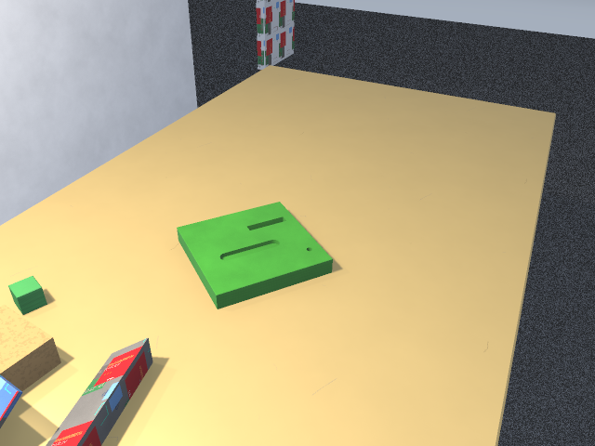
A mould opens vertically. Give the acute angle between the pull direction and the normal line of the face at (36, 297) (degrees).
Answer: Roughly 90 degrees
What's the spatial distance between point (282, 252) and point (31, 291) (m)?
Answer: Roughly 0.250 m
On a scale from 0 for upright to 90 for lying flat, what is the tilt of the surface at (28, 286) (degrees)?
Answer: Roughly 89 degrees
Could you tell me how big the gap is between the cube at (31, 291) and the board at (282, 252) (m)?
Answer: Roughly 0.148 m
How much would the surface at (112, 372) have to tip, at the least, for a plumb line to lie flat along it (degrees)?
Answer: Roughly 53 degrees
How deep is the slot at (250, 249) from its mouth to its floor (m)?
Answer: Roughly 0.005 m
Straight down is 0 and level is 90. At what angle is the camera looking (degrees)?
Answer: Roughly 56 degrees
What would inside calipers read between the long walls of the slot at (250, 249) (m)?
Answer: Roughly 0.014 m
